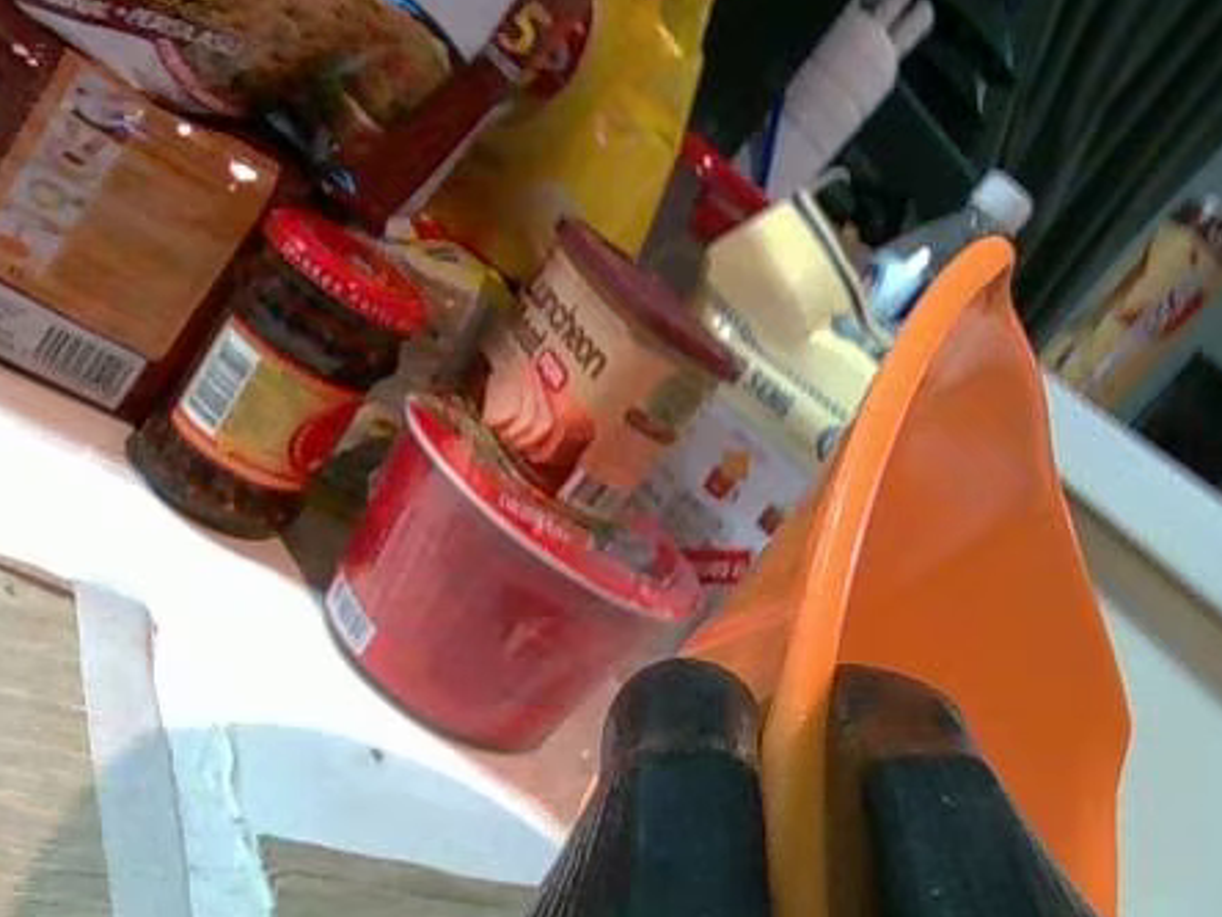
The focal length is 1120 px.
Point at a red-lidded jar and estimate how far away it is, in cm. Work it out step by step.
Pixel: (323, 312)
Edges: (194, 516), (365, 240)
Apparent size = √((365 − 194)² + (516 − 240)²) = 325 px
Real size ≈ 11.9 cm
Distance from the camera = focal length × real size ÷ apparent size = 1120 × 11.9 ÷ 325 = 41.0 cm
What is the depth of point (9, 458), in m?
0.356
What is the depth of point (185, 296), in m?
0.397
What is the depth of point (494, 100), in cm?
40.7
